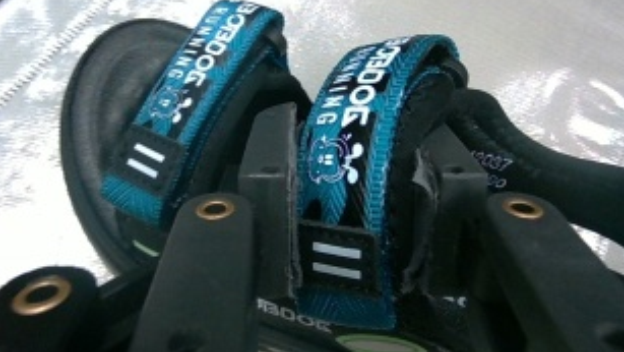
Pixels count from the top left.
What's the distance to pixel (240,72) from the camera position? Measure in m. No need to be exact.
=> Roughly 0.10 metres from the viewpoint.
Depth check: which is nearer the camera, pixel (45,222) or pixel (303,261)?
=> Looks like pixel (303,261).
What depth would a depth sensor at the camera report for pixel (41,200)? Measure in m. No need to be exact.
=> Its depth is about 0.15 metres.
how far away is pixel (531,163) from pixel (234,66)
Measure in m. No need to be exact.
=> Roughly 0.07 metres.
How far from the camera would you say pixel (531,163) is? Measure in m. No need to be exact.
=> It's about 0.10 metres away.
What's the z-distance of pixel (454,180) from the camera? Measure in m. No need to be exact.
=> 0.08 metres.
Tell me the distance between the camera and pixel (234,66). Measure in m. No need to be exact.
=> Depth: 0.10 metres.
Give the 3D distance separating pixel (454,180) and pixel (240,72). Measure in m. No need to be exact.
=> approx 0.05 metres
